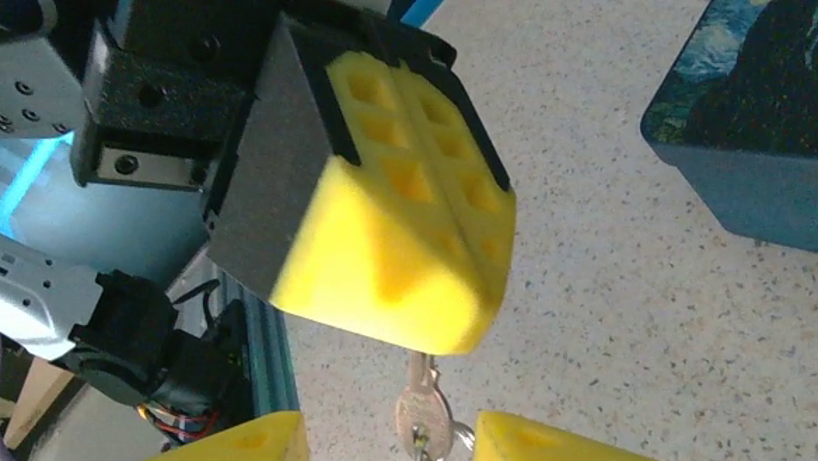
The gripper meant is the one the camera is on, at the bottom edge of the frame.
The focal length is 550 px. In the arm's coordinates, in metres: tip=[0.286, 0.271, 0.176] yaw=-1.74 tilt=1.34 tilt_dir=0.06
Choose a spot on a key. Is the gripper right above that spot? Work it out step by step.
Key: pixel (420, 416)
Where the gripper would land: below the image
Gap right in the image ≈ -0.006 m
Gap up in the image ≈ 0.011 m
Image right, in the arm's axes = (cos(yaw), sin(yaw)) = (cos(-1.74), sin(-1.74)) = (-0.168, -0.986)
Image up, in the arm's axes = (-sin(yaw), cos(yaw)) = (0.986, -0.168)
Move = gap right * image right + gap up * image up = -0.006 * (-0.168, -0.986) + 0.011 * (0.986, -0.168) = (0.012, 0.004) m
New position = tip + move = (0.286, 0.271) + (0.012, 0.004) = (0.298, 0.275) m
Distance to move = sqrt(0.012^2 + 0.004^2) = 0.013 m
Lined up (within 0.02 m)? 0.013 < 0.02, so yes
